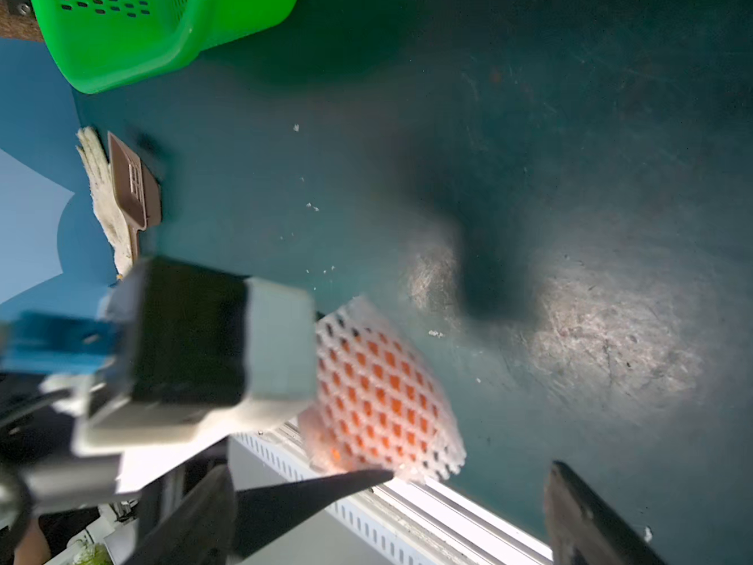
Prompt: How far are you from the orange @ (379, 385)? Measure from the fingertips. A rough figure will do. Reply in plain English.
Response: The orange @ (379, 385) sits 3 in from the gripper's fingertips.

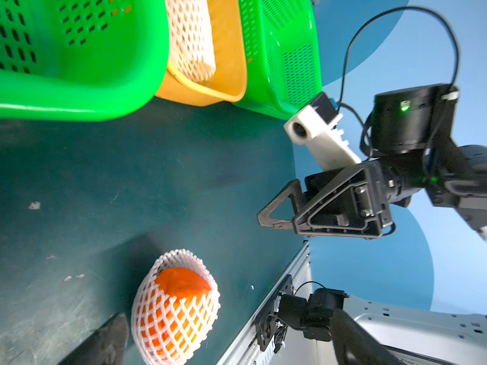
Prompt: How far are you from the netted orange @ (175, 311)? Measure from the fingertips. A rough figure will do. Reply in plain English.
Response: The netted orange @ (175, 311) sits 4 in from the gripper's fingertips.

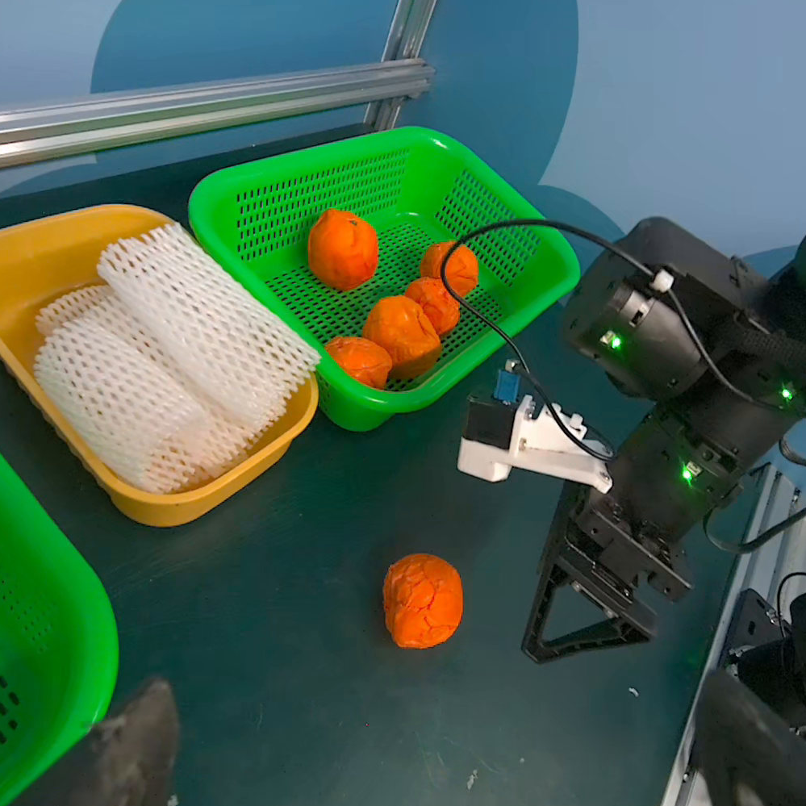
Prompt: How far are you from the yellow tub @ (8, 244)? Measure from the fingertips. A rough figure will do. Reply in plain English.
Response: The yellow tub @ (8, 244) sits 17 in from the gripper's fingertips.

